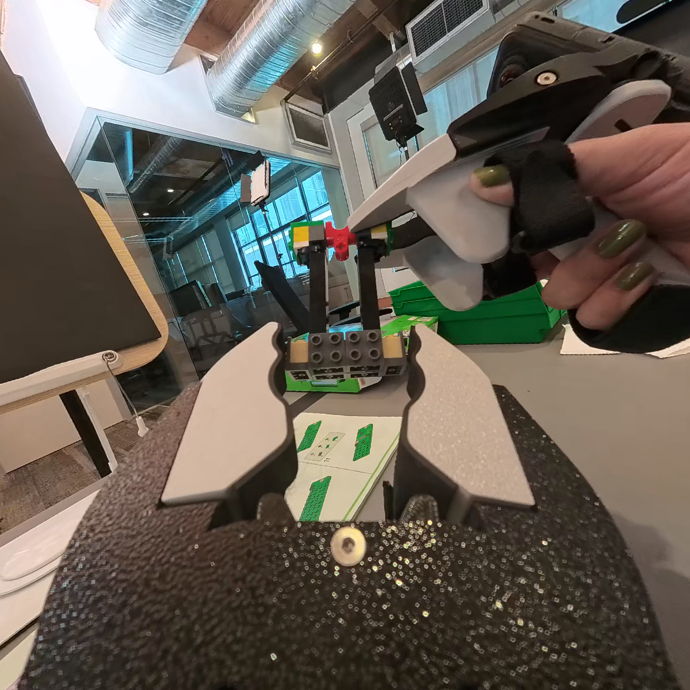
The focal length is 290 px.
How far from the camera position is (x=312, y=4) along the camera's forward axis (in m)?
2.010

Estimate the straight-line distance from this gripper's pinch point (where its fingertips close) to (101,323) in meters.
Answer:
0.314

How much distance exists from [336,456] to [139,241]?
3.541 meters

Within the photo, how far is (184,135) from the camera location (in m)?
2.534

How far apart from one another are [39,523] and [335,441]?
358 millimetres

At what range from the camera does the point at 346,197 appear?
13.822 ft

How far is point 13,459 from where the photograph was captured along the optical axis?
100.34 inches

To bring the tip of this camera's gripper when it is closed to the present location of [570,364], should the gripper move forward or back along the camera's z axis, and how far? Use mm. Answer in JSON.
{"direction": "forward", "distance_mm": 236}

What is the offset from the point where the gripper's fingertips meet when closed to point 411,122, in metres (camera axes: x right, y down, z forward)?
(0.359, -1.197, 1.426)

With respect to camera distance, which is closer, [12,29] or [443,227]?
[443,227]

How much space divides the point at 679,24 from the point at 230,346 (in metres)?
4.260

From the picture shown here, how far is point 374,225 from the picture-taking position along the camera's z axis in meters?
0.147

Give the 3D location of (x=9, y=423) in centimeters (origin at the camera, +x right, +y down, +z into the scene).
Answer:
(-294.9, 69.1, 254.8)

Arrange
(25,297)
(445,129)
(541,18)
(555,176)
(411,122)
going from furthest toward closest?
(445,129) > (411,122) > (25,297) > (541,18) > (555,176)

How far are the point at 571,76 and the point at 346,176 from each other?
4.615 metres

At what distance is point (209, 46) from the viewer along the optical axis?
2737mm

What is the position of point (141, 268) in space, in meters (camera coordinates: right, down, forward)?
(-2.424, -0.907, 3.453)

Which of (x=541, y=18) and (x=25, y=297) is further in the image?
(x=25, y=297)

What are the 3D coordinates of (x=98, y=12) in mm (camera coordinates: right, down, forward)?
(-1689, -2277, 1984)

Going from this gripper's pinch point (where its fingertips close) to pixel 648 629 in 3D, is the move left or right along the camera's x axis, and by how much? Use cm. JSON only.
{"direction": "right", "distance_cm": 4.6}

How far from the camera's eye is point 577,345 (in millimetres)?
411

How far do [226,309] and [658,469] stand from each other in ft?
13.654

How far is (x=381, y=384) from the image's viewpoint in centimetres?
47.8

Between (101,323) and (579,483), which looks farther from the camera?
(101,323)

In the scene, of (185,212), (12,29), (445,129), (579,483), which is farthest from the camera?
(185,212)

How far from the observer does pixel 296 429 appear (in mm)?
399

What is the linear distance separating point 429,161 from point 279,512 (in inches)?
5.50
